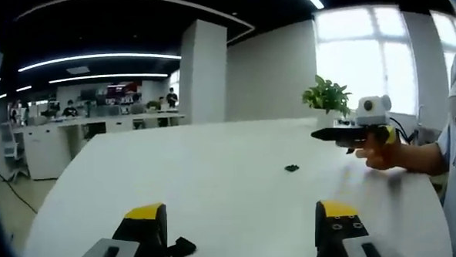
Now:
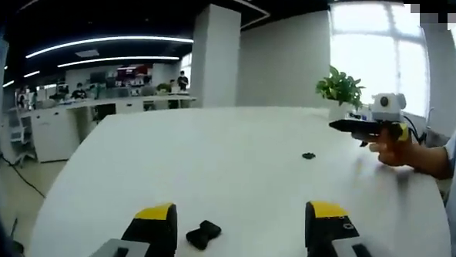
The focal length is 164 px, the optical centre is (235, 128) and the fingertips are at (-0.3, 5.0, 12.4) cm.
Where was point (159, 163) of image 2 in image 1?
[145, 180]
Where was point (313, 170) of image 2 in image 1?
[297, 182]
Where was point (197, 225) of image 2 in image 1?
[174, 241]
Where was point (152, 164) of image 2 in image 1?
[138, 181]
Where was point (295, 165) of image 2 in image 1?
[279, 178]
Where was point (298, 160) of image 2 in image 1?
[283, 173]
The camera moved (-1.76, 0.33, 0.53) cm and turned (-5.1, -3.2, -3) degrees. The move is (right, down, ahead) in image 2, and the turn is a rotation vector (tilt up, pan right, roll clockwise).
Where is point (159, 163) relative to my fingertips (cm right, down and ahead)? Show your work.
Same point in image 1: (145, 180)
Lens distortion: too large to triangulate
Depth by eye ~ 25.6 cm
Right of the camera ~ -13.2 cm
Down from the camera ~ 6.1 cm
From the fingertips = (right, down, depth) - fingertips = (-13.2, 6.1, 25.6) - (-0.3, 5.0, 12.4) = (-12.9, 1.1, 13.2) cm
Would closing now pinch that exact spot? no
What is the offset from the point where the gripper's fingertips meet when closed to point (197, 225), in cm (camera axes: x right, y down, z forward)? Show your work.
Same point in image 1: (174, 241)
Lens distortion: too large to triangulate
Depth by eye ~ 13.5 cm
Right of the camera ~ -3.7 cm
Down from the camera ~ 9.4 cm
From the fingertips = (right, down, depth) - fingertips = (-3.7, 9.4, 13.5) - (-0.3, 5.0, 12.4) = (-3.4, 4.4, 1.1) cm
Would closing now pinch that exact spot? no
